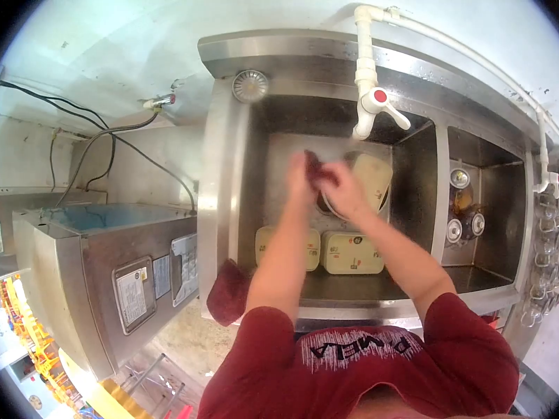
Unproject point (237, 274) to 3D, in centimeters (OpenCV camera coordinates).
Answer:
(-9.2, 14.1, 44.4)

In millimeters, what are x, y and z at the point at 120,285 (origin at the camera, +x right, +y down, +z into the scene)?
(-265, 122, 267)

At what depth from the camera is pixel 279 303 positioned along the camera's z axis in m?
0.341

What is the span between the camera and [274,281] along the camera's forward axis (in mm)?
346

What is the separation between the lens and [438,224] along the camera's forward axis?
40.0 cm

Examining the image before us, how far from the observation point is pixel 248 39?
1.185 ft

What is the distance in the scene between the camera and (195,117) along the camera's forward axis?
0.731 meters

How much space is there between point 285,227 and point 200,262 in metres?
0.209

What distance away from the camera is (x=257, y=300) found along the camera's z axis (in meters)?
0.338

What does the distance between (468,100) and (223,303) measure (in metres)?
0.732

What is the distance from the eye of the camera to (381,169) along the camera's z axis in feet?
1.944

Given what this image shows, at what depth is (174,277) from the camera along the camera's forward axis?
0.450 m

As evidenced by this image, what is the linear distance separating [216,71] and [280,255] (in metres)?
0.417

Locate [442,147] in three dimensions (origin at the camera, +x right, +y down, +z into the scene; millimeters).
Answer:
(394, -158, 395)

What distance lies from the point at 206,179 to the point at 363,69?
357mm

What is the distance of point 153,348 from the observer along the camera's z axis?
49.40 inches
